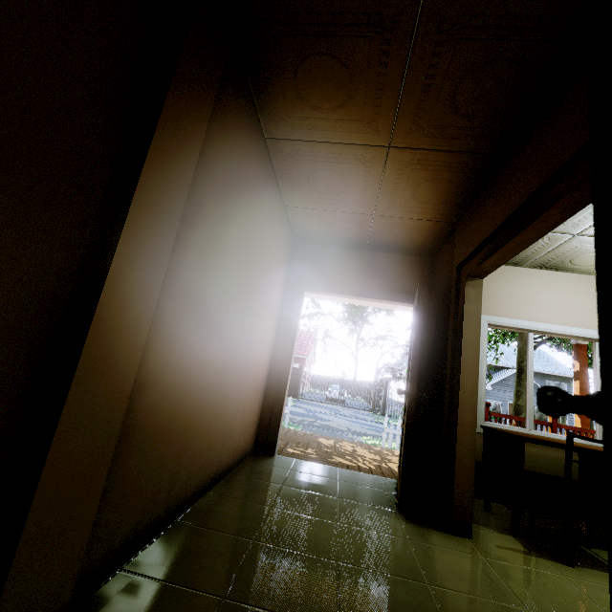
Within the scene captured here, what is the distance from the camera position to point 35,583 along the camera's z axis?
925 mm

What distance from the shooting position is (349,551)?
6.17ft

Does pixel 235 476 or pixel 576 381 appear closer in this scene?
pixel 235 476

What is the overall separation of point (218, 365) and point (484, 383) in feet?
10.3

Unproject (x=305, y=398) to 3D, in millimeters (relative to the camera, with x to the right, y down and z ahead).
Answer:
(-41, 7822, 25938)

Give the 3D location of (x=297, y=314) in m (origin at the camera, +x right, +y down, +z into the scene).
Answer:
(-0.11, 0.11, 4.07)

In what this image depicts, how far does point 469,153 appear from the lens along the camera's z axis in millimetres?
2301

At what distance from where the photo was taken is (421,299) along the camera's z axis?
3045mm

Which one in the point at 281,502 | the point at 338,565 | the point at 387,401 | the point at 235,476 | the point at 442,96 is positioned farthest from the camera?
the point at 387,401

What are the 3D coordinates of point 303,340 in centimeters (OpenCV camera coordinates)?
(-26, 375, 3288)

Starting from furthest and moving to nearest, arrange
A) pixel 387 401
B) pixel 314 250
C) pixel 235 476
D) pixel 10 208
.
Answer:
pixel 387 401, pixel 314 250, pixel 235 476, pixel 10 208

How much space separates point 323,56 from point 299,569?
2.86 m

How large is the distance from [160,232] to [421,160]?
6.93 feet

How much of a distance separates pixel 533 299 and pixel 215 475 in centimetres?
409

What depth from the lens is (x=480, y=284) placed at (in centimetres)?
279

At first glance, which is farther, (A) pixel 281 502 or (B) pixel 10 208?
(A) pixel 281 502

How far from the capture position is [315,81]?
1.95 metres

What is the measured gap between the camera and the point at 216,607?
1.27 metres

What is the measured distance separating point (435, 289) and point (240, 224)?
2.62m

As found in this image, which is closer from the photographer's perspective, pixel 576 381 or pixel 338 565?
pixel 338 565

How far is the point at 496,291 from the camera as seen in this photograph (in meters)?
3.90

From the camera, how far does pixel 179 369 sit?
1682mm

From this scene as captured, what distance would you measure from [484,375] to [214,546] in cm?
334
